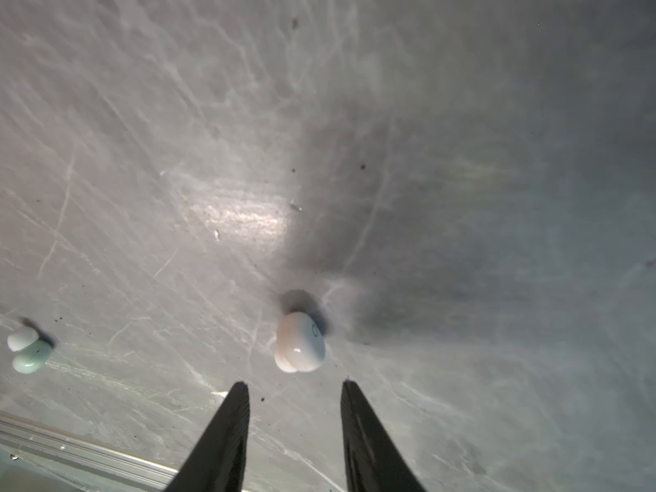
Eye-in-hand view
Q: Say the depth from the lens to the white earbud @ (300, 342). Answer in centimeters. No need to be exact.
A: Depth: 10 cm.
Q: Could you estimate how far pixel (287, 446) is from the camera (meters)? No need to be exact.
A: 0.17 m from the camera.
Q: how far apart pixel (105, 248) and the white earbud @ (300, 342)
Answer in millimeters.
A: About 84 mm.
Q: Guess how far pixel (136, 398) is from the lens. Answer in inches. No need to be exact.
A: 6 in from the camera.
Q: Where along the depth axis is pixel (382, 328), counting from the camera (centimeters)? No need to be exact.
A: I'd estimate 10 cm.
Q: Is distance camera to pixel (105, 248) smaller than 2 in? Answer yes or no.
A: no
